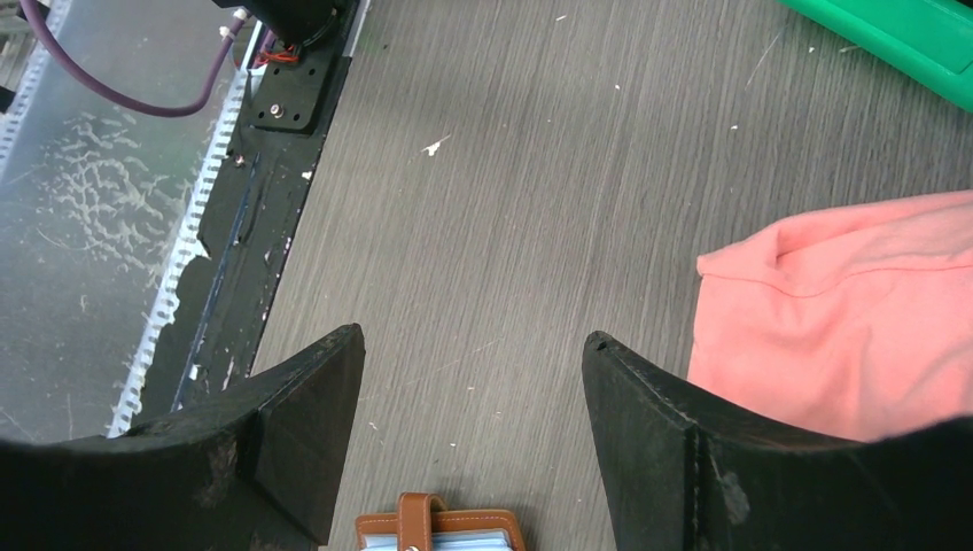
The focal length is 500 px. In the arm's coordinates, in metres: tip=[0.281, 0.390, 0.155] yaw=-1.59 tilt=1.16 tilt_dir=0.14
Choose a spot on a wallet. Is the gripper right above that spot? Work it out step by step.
Wallet: pixel (423, 527)
Where the gripper would land: (559, 375)
Gap right in the picture ≈ -0.070 m
Gap up in the picture ≈ -0.078 m
Picture right, in the arm's axes = (cos(yaw), sin(yaw)) = (cos(-1.59), sin(-1.59)) = (-0.019, -1.000)
Picture up, in the arm's axes = (-sin(yaw), cos(yaw)) = (1.000, -0.019)
Move = gap right × picture right + gap up × picture up = -0.070 × (-0.019, -1.000) + (-0.078) × (1.000, -0.019) = (-0.077, 0.071) m
New position = tip + move = (0.281, 0.390) + (-0.077, 0.071) = (0.204, 0.461) m
Distance to move = √((-0.077)² + 0.071²) = 0.105 m
Lined up (within 0.02 m)? 0.105 ≥ 0.02, so no
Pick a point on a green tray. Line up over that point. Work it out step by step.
Green tray: pixel (913, 31)
Where the gripper would land: (559, 375)
Gap right in the picture ≈ 0.174 m
Gap up in the picture ≈ 0.145 m
Picture right, in the arm's axes = (cos(yaw), sin(yaw)) = (cos(-1.59), sin(-1.59)) = (-0.019, -1.000)
Picture up, in the arm's axes = (-sin(yaw), cos(yaw)) = (1.000, -0.019)
Move = gap right × picture right + gap up × picture up = 0.174 × (-0.019, -1.000) + 0.145 × (1.000, -0.019) = (0.142, -0.177) m
New position = tip + move = (0.281, 0.390) + (0.142, -0.177) = (0.423, 0.213) m
Distance to move = √(0.142² + (-0.177)²) = 0.227 m
Lined up before moving (within 0.02 m)? 0.227 ≥ 0.02, so no
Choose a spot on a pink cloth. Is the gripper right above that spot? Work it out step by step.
Pink cloth: pixel (832, 347)
Where the gripper would land: (559, 375)
Gap right in the picture ≈ 0.123 m
Gap up in the picture ≈ 0.006 m
Picture right, in the arm's axes = (cos(yaw), sin(yaw)) = (cos(-1.59), sin(-1.59)) = (-0.019, -1.000)
Picture up, in the arm's axes = (-sin(yaw), cos(yaw)) = (1.000, -0.019)
Move = gap right × picture right + gap up × picture up = 0.123 × (-0.019, -1.000) + 0.006 × (1.000, -0.019) = (0.004, -0.123) m
New position = tip + move = (0.281, 0.390) + (0.004, -0.123) = (0.285, 0.267) m
Distance to move = √(0.004² + (-0.123)²) = 0.123 m
Lined up (within 0.02 m)? 0.123 ≥ 0.02, so no
